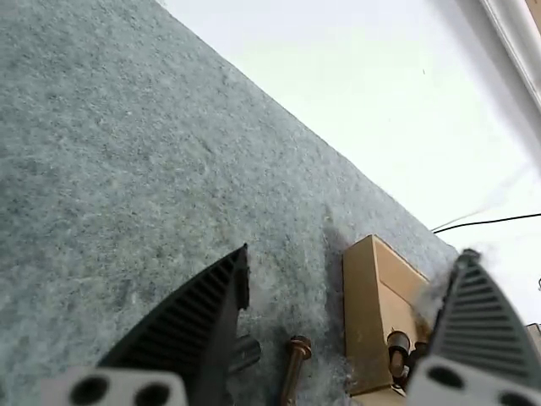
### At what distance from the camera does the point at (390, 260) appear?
Roughly 403 millimeters

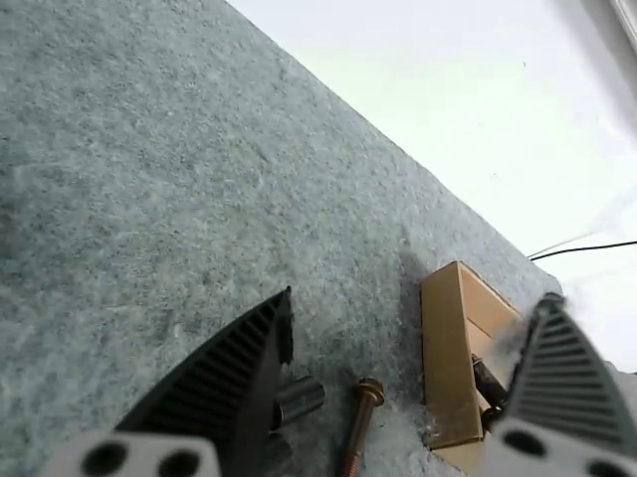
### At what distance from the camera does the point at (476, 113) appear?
Roughly 497 millimeters

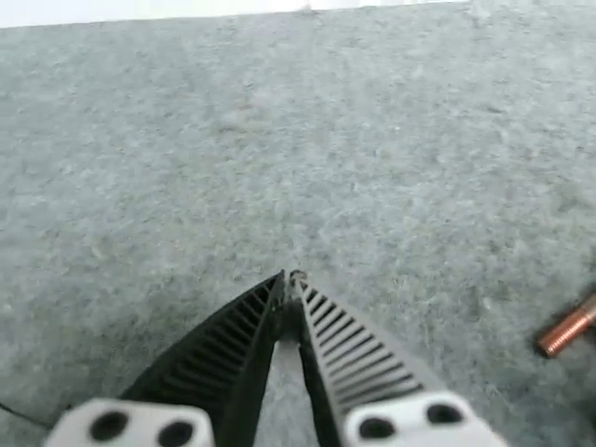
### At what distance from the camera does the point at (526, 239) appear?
Roughly 230 millimeters

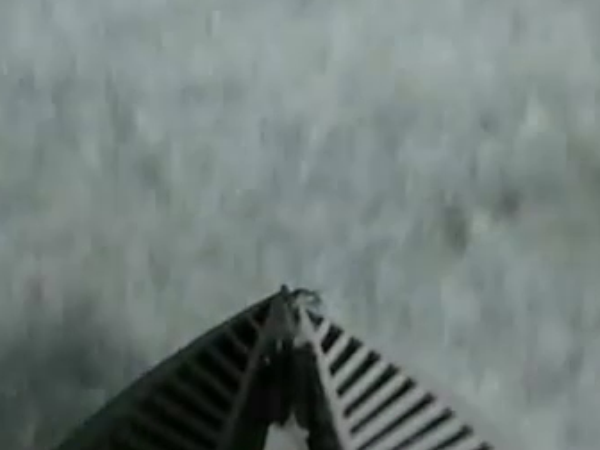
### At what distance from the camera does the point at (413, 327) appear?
Roughly 183 millimeters

